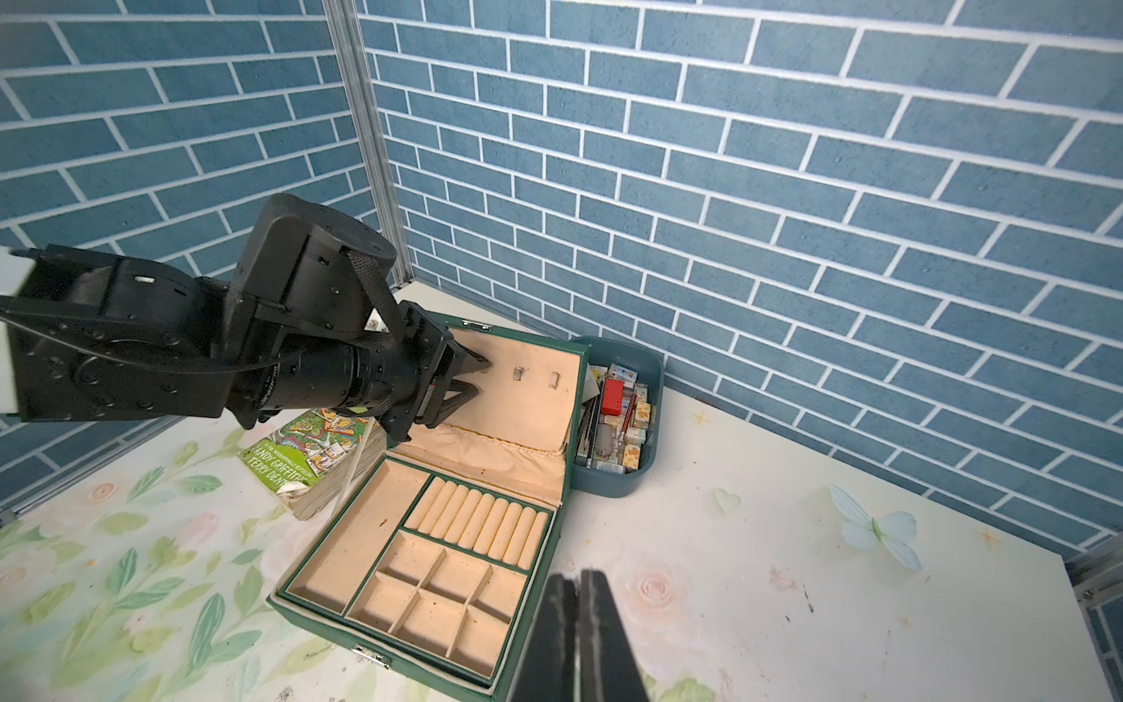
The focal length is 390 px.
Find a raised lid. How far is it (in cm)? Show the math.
Pixel: (534, 401)
Endpoints: (475, 480), (521, 332)
Size in the image = sqrt((521 - 475)^2 + (480 - 332)^2) = 155 px
True size ≈ 18.3 cm
Depth = focal length * true size / size in the image = 390 * 18.3 / 155 = 46.0 cm
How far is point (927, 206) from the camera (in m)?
0.406
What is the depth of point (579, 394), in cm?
42.8
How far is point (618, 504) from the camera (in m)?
0.517
